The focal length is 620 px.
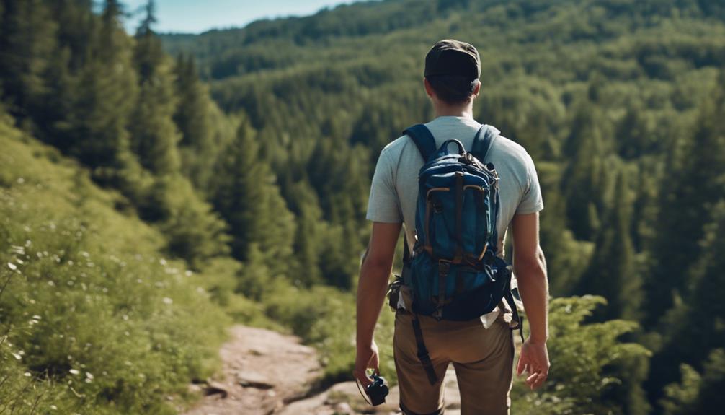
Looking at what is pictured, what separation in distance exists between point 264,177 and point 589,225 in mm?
33848

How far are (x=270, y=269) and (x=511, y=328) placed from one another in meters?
37.3

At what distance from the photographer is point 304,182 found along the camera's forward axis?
75.8 meters

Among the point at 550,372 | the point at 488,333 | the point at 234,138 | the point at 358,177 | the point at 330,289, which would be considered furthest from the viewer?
the point at 358,177

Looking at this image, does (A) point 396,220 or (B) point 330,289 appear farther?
(B) point 330,289

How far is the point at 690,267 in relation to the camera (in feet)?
140

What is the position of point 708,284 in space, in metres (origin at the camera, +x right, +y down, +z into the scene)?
(19.49, 4.30, 34.97)

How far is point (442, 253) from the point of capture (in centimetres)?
268

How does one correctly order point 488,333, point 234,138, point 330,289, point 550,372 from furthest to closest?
point 234,138, point 330,289, point 550,372, point 488,333

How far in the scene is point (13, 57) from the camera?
120ft

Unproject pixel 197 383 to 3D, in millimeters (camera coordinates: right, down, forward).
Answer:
(-1863, 1990, 7031)

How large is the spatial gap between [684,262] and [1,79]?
4594 cm

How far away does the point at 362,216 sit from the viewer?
6369cm

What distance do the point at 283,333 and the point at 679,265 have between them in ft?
124

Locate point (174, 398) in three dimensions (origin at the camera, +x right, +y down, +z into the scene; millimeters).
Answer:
(-1898, 1923, 6258)

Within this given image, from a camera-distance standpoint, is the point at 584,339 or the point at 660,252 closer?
the point at 584,339

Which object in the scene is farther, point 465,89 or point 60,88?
point 60,88

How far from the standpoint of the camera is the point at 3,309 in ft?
17.2

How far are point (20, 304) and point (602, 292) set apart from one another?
41021 mm

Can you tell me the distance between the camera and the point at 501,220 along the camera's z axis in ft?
9.47

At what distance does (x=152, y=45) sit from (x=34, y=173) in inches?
1558

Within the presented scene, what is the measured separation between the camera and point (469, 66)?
2.88 meters

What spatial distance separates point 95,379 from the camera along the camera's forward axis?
17.4 feet
